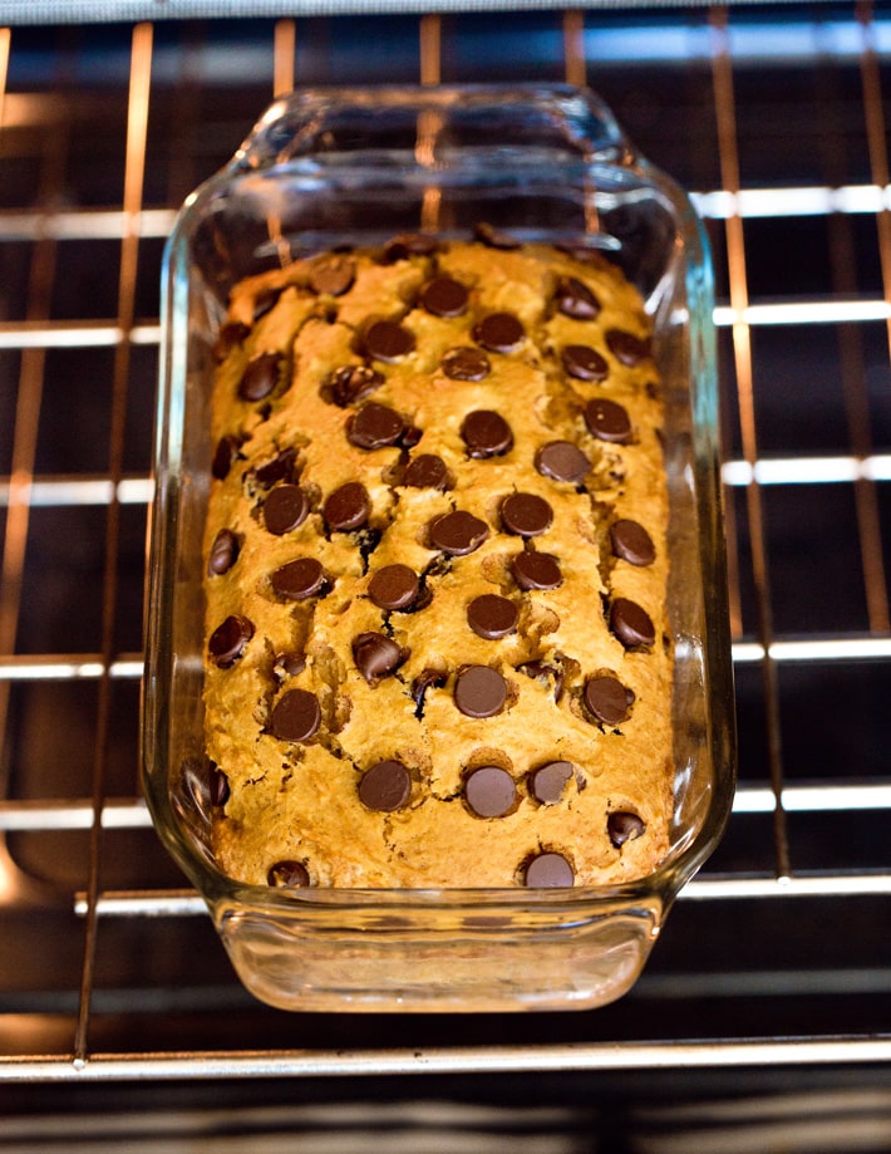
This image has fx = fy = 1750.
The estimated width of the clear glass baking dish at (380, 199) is 13.7 centimetres.
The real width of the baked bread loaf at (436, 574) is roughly 10.7 centimetres.
